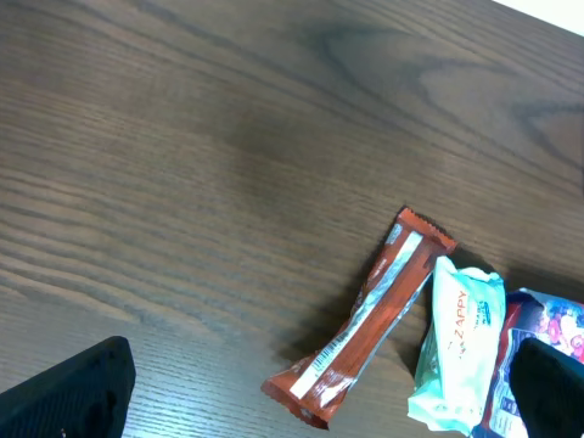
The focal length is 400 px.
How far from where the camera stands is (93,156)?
0.30 meters

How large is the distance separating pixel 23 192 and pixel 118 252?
7.6cm

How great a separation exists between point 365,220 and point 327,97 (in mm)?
105

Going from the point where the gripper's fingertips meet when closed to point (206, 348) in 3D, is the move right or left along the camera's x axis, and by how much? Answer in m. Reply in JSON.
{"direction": "left", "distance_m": 0.067}

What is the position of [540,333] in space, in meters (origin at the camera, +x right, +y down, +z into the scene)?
(0.171, 0.079, 0.257)

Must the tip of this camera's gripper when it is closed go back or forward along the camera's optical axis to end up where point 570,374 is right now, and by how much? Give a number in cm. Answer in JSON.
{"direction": "back", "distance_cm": 2.5}

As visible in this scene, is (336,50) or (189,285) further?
(336,50)

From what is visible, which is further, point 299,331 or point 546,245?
point 546,245

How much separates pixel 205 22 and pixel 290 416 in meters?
0.31

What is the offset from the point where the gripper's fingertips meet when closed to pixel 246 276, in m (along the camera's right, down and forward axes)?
(-0.039, 0.009, 0.201)

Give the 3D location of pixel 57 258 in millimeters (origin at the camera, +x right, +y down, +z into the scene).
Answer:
(-161, 27, 284)

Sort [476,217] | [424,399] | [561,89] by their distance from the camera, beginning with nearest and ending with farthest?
[424,399] < [476,217] < [561,89]

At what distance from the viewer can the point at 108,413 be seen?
8.9 cm

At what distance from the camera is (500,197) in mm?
328

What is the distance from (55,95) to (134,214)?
10.5 cm

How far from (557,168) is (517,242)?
82mm

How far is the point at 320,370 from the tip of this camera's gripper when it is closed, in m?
0.17

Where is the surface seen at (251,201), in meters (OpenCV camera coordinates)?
(-0.030, -0.013, 0.304)

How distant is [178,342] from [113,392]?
0.20 meters

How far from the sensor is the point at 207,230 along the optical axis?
0.976ft

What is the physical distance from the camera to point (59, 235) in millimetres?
286

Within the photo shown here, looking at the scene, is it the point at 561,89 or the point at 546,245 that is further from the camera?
the point at 561,89

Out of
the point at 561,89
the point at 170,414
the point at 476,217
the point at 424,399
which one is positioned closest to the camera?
the point at 424,399

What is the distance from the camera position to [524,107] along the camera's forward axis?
1.126ft

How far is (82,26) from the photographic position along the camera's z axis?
30.8cm

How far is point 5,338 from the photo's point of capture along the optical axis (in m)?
0.27

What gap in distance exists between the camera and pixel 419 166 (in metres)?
0.32
